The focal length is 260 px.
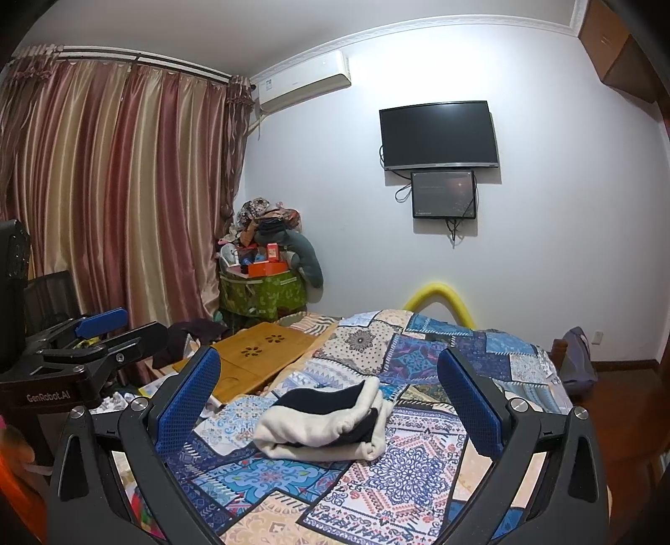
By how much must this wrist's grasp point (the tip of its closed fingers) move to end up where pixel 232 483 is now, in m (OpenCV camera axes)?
(-0.144, 0.274, 0.151)

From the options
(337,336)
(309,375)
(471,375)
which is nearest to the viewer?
(471,375)

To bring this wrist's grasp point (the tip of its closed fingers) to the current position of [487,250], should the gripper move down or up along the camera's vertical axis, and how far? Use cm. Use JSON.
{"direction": "up", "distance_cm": 20.7}

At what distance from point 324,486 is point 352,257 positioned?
5.296ft

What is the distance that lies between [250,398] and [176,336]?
67.7cm

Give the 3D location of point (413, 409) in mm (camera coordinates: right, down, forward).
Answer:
(168, 256, 438)

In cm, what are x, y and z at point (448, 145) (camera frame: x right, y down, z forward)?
(72.4, -79.2, 127.3)

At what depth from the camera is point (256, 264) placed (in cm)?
169.6

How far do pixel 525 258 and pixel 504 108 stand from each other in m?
0.957

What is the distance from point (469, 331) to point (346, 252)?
3.807 feet

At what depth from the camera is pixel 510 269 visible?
1.281 metres

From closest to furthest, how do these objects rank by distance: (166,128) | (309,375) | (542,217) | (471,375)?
(471,375) < (309,375) < (542,217) < (166,128)

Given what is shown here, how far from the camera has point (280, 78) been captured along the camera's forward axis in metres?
1.693

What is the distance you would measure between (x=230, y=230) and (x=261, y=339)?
4.441 feet

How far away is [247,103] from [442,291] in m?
2.327

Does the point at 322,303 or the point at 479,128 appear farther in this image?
the point at 322,303

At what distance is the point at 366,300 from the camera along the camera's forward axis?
71.76 inches

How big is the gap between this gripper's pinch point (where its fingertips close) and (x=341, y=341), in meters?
0.779

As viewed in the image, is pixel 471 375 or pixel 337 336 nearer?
pixel 471 375

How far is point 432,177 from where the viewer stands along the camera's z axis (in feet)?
4.471

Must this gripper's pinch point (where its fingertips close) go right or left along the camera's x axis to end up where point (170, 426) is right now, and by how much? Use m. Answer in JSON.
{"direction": "left", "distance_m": 0.061}

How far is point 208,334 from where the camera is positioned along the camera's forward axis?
3.778ft

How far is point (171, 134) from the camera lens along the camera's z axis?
1.490m

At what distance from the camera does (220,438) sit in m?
0.431

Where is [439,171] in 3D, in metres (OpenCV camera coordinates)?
(0.666, -0.630, 1.335)

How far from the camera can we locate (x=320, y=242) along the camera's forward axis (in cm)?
193.8

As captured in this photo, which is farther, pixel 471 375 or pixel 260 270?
pixel 260 270
